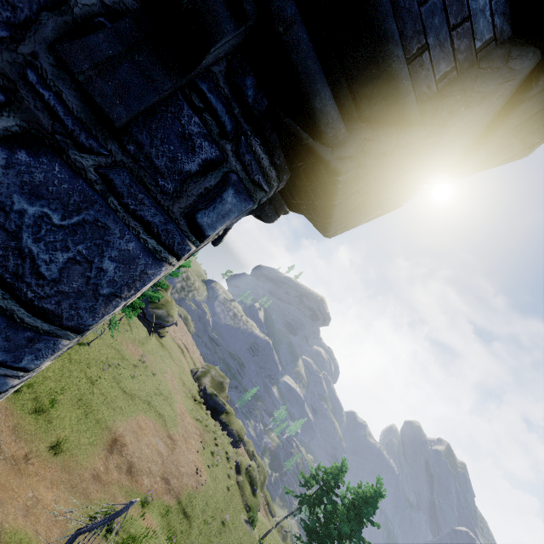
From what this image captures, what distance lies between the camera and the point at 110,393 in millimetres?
22984

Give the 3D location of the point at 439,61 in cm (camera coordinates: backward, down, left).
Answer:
(-147, -114, -90)

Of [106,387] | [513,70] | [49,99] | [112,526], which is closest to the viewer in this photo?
[49,99]

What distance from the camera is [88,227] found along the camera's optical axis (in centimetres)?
157

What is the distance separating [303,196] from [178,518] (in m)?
28.4

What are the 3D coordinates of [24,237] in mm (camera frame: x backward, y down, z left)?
(-1479, -187, 1348)

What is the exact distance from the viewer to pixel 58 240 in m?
1.54

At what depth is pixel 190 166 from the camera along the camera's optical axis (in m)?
1.65

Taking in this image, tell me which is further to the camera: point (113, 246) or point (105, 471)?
point (105, 471)

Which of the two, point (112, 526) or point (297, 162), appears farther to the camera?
point (112, 526)

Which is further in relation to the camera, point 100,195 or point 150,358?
point 150,358

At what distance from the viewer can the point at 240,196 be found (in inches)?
74.4

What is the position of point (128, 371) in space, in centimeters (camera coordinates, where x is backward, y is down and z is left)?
(-2875, 1047, 1514)

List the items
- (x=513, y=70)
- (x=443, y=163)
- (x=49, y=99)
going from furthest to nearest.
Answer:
(x=443, y=163), (x=513, y=70), (x=49, y=99)

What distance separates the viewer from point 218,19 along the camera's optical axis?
3.88 feet

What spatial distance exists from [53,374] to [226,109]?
75.4ft

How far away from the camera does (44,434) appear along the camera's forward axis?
1489 centimetres

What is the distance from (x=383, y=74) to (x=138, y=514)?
79.8 ft

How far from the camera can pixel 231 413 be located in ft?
146

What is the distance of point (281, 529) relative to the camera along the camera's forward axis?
56.4 meters

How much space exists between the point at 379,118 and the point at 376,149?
0.18m

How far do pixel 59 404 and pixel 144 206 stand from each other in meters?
21.7

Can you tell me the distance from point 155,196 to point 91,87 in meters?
0.57
